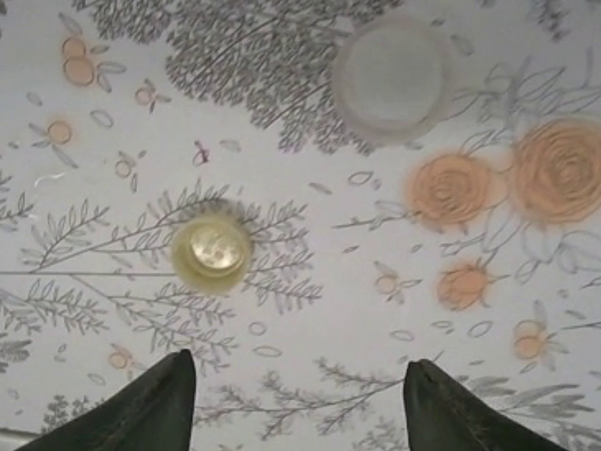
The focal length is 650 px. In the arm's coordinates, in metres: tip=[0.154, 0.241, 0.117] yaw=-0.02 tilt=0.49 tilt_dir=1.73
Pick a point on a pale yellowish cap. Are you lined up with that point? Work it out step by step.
Pale yellowish cap: at (213, 244)
Where the gripper would land: (329, 230)
Gap right in the picture ≈ -0.046 m
Gap up in the picture ≈ -0.006 m
Picture right, in the arm's axes = (cos(yaw), sin(yaw)) = (cos(-0.02), sin(-0.02)) = (1.000, -0.020)
Picture up, in the arm's axes = (-sin(yaw), cos(yaw)) = (0.020, 1.000)
Move = gap right × picture right + gap up × picture up = -0.046 × (1.000, -0.020) + (-0.006) × (0.020, 1.000) = (-0.046, -0.005) m
New position = tip + move = (0.154, 0.241) + (-0.046, -0.005) = (0.108, 0.236) m
Length of the move = √((-0.046)² + (-0.005)²) = 0.046 m
Lined up (within 0.02 m)? 0.046 ≥ 0.02, so no
